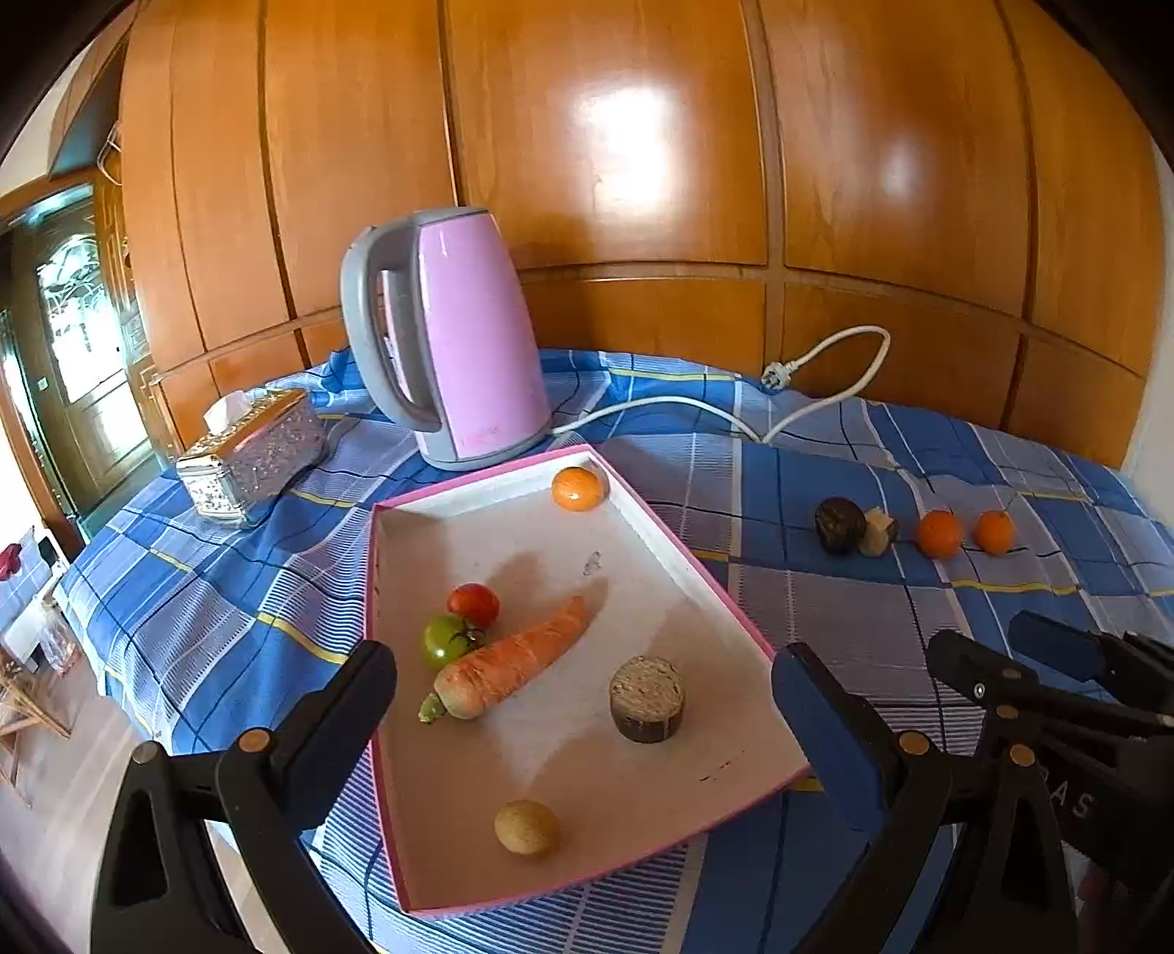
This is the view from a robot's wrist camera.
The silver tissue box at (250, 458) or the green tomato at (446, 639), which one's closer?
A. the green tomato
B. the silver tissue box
A.
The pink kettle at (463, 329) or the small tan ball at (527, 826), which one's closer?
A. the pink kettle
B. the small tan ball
B.
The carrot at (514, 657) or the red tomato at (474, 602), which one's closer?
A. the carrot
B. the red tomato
A.
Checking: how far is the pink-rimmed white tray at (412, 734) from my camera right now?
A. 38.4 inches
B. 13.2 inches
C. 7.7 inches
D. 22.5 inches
C.
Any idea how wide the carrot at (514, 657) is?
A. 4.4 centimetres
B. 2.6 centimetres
B.
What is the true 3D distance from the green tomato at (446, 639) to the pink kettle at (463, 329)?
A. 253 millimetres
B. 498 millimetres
A.
